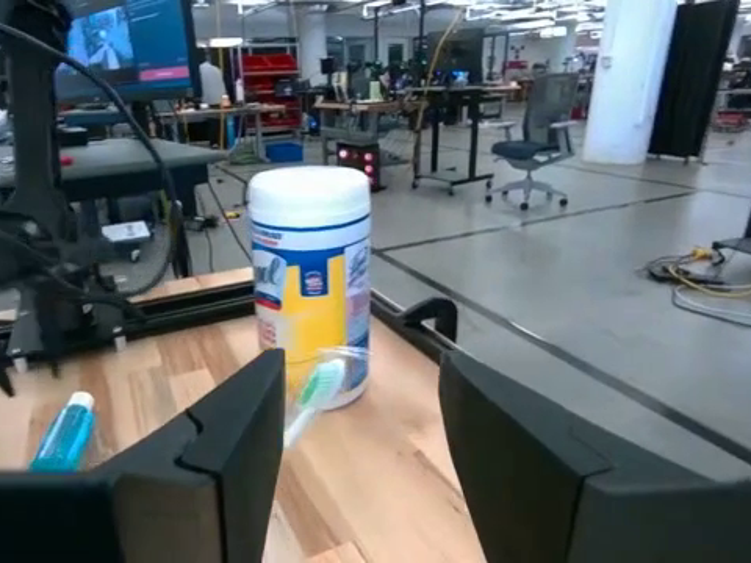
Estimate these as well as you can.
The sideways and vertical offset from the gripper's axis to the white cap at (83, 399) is 9.0 inches left and 8.5 inches down.
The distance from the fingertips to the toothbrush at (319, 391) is 5.5 inches.
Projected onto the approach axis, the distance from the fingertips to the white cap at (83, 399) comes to 12.4 inches.
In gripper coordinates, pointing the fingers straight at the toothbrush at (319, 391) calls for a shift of 0.3 inches left and 3.1 inches down.
